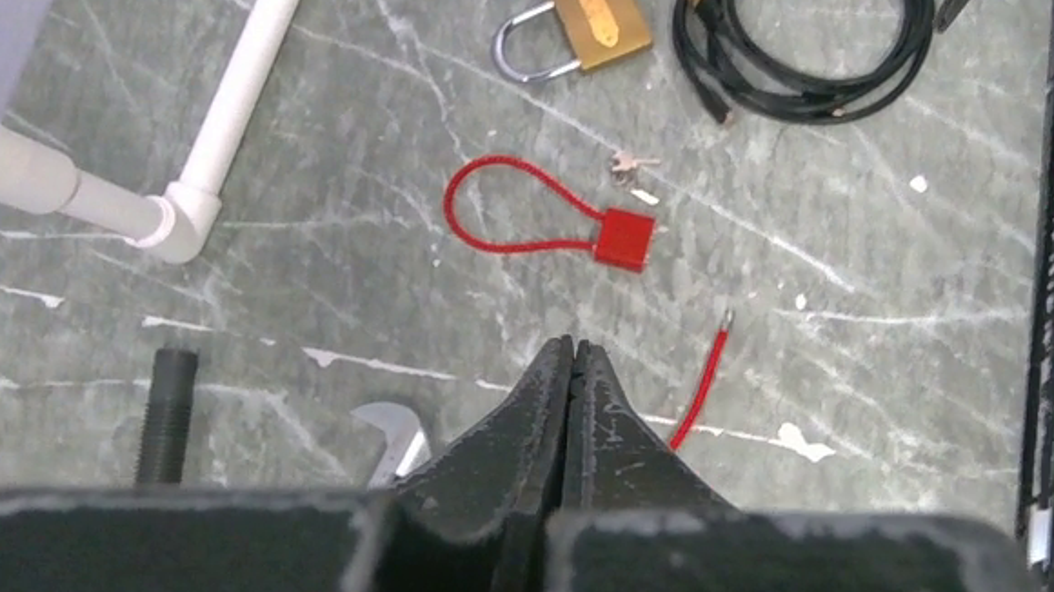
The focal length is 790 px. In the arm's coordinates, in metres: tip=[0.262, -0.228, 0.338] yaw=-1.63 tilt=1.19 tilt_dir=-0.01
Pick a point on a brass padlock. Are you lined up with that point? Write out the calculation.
Brass padlock: pixel (593, 4)
Going straight down, the gripper lands at: (659, 460)
Offset right in the image ≈ -0.040 m
Offset up in the image ≈ 0.291 m
Image right, in the arm's axes = (cos(yaw), sin(yaw)) = (cos(-1.63), sin(-1.63)) = (-0.059, -0.998)
Image up, in the arm's axes = (-sin(yaw), cos(yaw)) = (0.998, -0.059)
Move = offset right × image right + offset up × image up = -0.040 × (-0.059, -0.998) + 0.291 × (0.998, -0.059) = (0.293, 0.023) m
Target = tip + move = (0.262, -0.228) + (0.293, 0.023) = (0.555, -0.205) m
Length of the move = √(0.293² + 0.023²) = 0.294 m
Lined up (within 0.02 m)? 0.294 ≥ 0.02, so no
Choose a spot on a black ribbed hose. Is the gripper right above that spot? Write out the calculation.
Black ribbed hose: pixel (171, 394)
Going straight down, the gripper lands at: (659, 460)
Offset right in the image ≈ -0.294 m
Offset up in the image ≈ 0.035 m
Image right, in the arm's axes = (cos(yaw), sin(yaw)) = (cos(-1.63), sin(-1.63)) = (-0.059, -0.998)
Image up, in the arm's axes = (-sin(yaw), cos(yaw)) = (0.998, -0.059)
Move = offset right × image right + offset up × image up = -0.294 × (-0.059, -0.998) + 0.035 × (0.998, -0.059) = (0.052, 0.291) m
Target = tip + move = (0.262, -0.228) + (0.052, 0.291) = (0.314, 0.063) m
Length of the move = √(0.052² + 0.291²) = 0.296 m
Lined up (within 0.02 m)? 0.296 ≥ 0.02, so no
